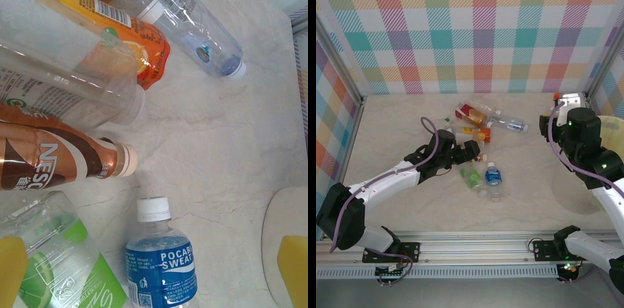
<question>Q: distance between the blue-labelled Pocari Sweat bottle located at (160, 270) and the green-labelled bottle located at (70, 276)? No need to be exact. Write numbers in words.</question>
<answer>eight centimetres</answer>
<question>Which has the larger distance to the camera, the surface at (153, 72) or the blue-labelled Pocari Sweat bottle located at (160, 270)?</question>
<answer>the surface at (153, 72)</answer>
<question>Are the camera and the green-labelled bottle located at (70, 276) separated by more than 10 centimetres?</question>
<answer>yes</answer>
